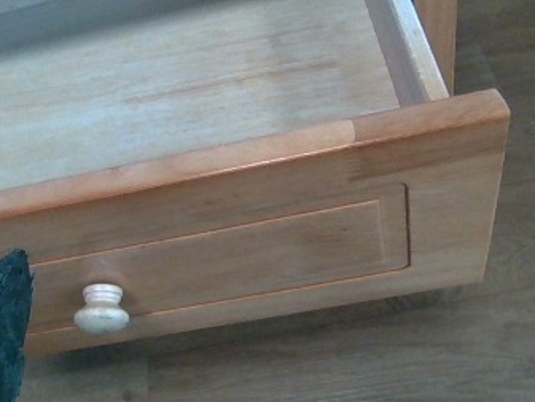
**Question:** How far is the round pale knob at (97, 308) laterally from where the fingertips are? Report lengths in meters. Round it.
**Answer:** 0.07m to the left

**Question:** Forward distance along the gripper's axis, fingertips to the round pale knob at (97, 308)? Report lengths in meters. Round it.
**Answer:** 0.13m

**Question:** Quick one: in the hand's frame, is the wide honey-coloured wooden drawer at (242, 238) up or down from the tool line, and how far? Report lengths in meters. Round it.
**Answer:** 0.11m down

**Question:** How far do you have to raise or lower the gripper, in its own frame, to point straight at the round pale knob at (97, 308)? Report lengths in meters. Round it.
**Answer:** 0.14m down

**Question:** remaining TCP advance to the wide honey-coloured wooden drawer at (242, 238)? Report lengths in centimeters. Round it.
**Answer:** 13cm

